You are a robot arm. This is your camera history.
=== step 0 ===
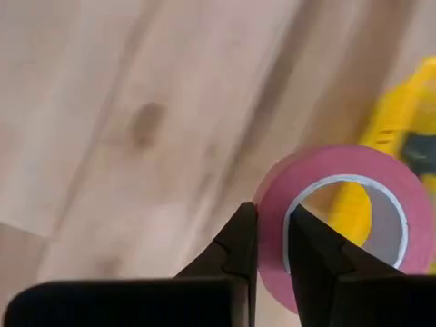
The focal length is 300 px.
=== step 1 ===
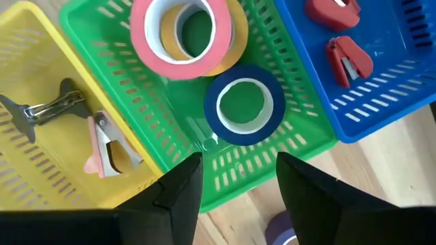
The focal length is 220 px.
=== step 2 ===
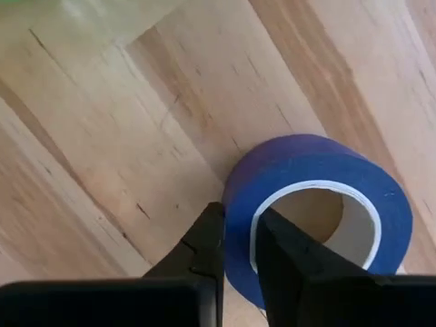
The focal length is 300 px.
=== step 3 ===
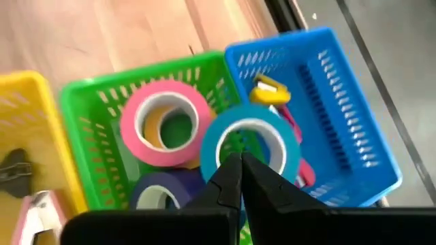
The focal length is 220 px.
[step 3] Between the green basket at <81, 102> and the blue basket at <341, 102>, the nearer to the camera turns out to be the green basket.
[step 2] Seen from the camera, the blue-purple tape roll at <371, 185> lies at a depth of 93 millimeters.
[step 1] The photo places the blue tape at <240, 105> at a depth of 189 millimeters.
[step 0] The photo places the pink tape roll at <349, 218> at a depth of 187 millimeters.
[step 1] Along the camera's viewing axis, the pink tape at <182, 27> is 165 millimeters out.
